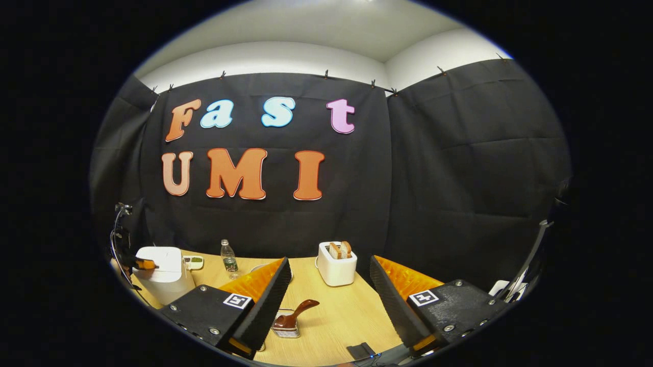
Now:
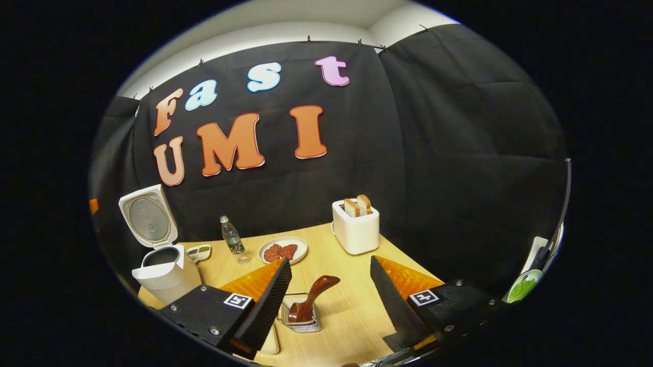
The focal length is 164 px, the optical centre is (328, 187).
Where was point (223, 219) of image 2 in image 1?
[224, 242]
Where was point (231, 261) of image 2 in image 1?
[223, 275]
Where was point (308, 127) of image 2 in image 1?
[309, 171]
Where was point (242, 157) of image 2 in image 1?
[245, 188]
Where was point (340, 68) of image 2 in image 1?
[348, 114]
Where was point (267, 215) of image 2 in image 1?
[259, 242]
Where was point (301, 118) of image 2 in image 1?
[304, 162]
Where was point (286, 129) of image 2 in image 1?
[289, 170]
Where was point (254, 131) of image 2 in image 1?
[261, 166]
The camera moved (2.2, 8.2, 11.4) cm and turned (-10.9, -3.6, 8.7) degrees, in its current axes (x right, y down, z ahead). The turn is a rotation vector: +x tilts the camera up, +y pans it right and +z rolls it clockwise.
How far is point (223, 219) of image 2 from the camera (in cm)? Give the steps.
Same point in image 1: (224, 242)
Lens distortion: too large to triangulate
Depth ≈ 48.4 cm
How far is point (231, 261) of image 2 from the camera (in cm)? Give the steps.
Same point in image 1: (223, 275)
Lens distortion: too large to triangulate
Depth ≈ 53.4 cm
